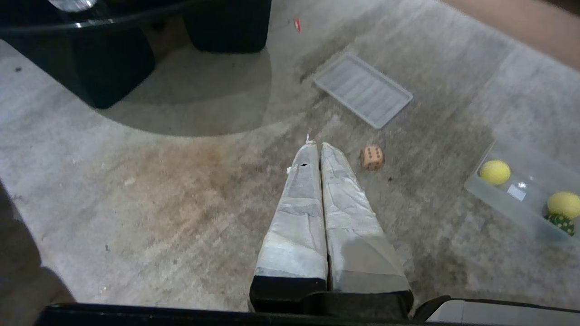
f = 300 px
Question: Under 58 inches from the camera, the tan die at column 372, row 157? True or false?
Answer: true

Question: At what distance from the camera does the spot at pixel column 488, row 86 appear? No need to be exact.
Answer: Looks like 38 inches.

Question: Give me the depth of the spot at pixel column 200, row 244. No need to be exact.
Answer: Approximately 28 inches.

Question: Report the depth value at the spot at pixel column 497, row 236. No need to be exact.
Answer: Estimated at 29 inches.

